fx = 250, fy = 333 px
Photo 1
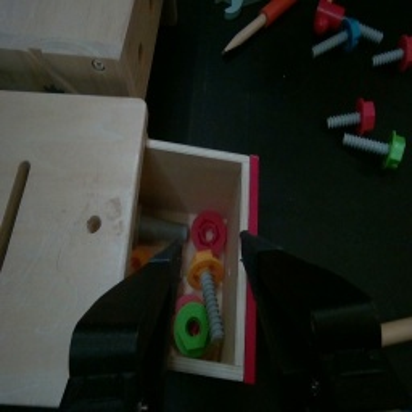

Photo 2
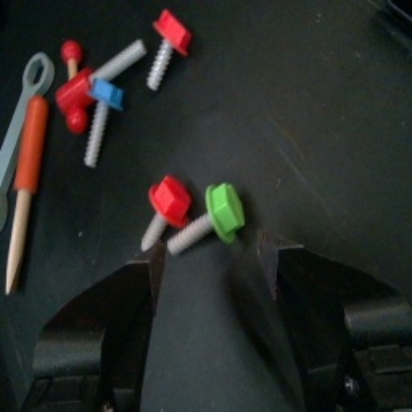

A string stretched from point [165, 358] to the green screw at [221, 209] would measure 9.8 cm.
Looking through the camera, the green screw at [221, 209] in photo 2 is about 16.1 cm away.
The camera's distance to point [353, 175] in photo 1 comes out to 29.1 cm.
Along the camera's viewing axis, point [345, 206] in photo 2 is 16.3 cm out.
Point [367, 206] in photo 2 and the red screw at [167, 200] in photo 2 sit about 13.1 cm from each other.
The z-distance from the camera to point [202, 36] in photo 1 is 35.9 cm.
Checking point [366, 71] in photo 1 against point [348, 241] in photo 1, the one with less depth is point [348, 241] in photo 1.
